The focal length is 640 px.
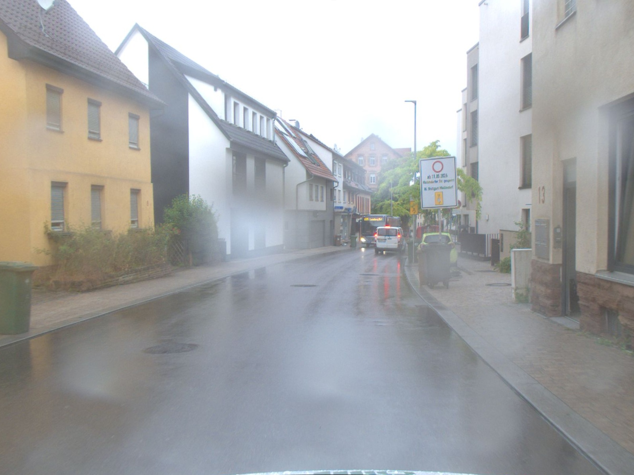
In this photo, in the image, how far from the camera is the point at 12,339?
9760 millimetres

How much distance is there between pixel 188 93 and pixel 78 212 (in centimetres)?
1483

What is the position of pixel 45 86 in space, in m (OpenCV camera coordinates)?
(-7.06, -3.75, 16.76)

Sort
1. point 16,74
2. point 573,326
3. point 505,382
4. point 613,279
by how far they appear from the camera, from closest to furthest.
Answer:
point 505,382 → point 613,279 → point 573,326 → point 16,74

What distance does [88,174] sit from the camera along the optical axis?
1889 centimetres

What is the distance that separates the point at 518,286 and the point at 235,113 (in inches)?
934

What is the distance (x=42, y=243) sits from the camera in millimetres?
16488

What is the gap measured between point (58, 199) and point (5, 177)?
1.58 meters

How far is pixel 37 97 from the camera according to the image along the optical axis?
53.8 ft

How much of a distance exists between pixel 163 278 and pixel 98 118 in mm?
5450

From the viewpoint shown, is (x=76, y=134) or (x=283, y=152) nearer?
(x=76, y=134)

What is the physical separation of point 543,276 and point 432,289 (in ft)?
18.5

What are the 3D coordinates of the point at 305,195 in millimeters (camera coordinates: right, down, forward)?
(-916, -3153, 50384)

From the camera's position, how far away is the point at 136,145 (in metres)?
22.2

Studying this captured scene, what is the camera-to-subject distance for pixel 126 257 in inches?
763

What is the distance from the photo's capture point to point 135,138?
22.1 metres

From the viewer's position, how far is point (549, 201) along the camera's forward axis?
1139 centimetres

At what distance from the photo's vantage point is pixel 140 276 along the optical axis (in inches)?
790

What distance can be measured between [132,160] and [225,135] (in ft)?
33.0

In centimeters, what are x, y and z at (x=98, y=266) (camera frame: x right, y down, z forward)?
(-593, 76, 1748)

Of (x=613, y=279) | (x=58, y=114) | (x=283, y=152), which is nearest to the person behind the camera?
(x=613, y=279)

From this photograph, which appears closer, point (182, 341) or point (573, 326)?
point (182, 341)

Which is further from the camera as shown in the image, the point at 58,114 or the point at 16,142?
the point at 58,114
